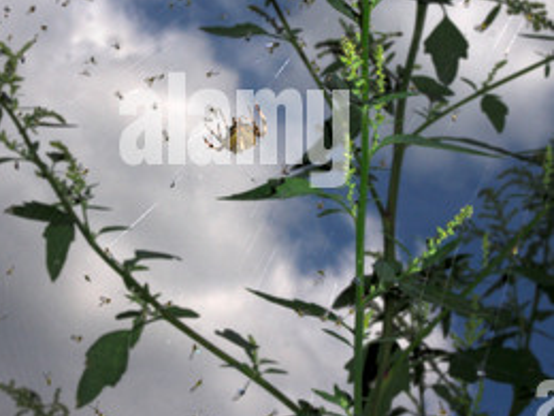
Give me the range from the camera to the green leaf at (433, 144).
approximately 69.7cm

